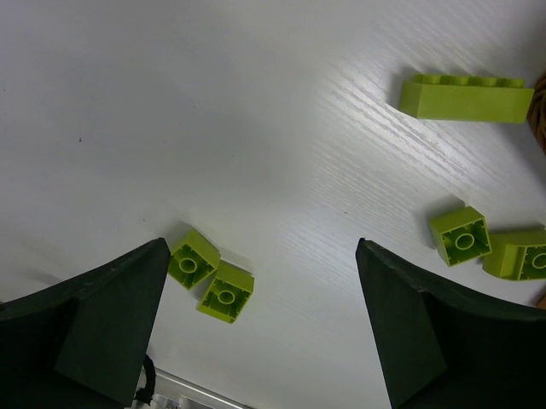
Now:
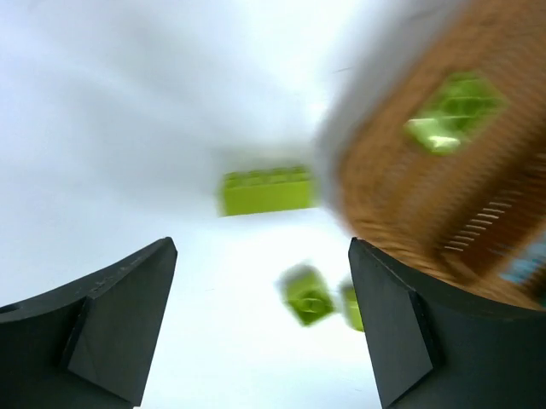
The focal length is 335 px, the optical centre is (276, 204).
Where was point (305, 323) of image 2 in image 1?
[452, 262]
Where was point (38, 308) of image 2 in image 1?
on the gripper
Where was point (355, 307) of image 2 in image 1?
[498, 252]
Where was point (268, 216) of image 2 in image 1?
[437, 132]
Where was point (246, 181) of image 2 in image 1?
[446, 79]
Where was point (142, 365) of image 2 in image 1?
on the gripper
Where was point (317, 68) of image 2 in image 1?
out of view
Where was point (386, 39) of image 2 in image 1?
out of view
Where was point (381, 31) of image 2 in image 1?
out of view
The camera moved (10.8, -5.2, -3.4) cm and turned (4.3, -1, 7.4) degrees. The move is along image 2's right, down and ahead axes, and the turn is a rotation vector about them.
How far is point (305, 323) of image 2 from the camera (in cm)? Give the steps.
Same point in image 1: (452, 262)
Lens distortion: small
With the camera's turn undone = (452, 262) rotated by (-4.3, 1, -7.4) degrees = (470, 265)
Disparity in x = 470 - 305 = 165 px
Pixels from centre = 470 - 276 = 194 px
Depth = (focal length * move right - pixels from centre * move ahead) / disparity = (335 * 10.8 - 194 * (-3.4)) / 165 = (3618 - (-659.6)) / 165 = 4277.6 / 165 = 25.9 cm
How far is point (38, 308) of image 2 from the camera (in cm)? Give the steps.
Same point in image 1: it moves with the camera, so can't triangulate
Estimated depth: about 7.4 cm
